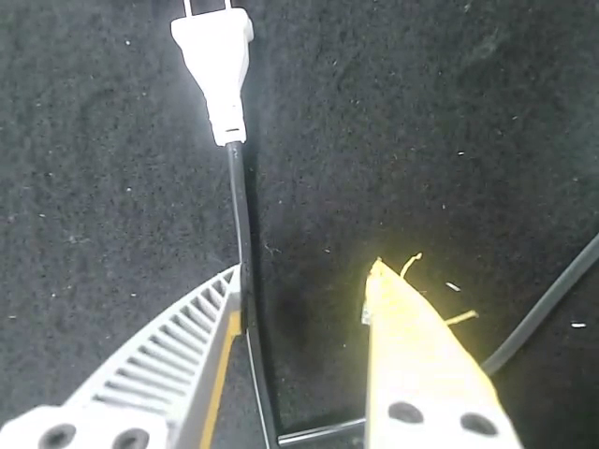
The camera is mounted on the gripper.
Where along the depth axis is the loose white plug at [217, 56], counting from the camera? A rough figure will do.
137 millimetres
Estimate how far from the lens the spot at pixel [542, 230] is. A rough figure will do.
135 millimetres
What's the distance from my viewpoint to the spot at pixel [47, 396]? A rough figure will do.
146 millimetres
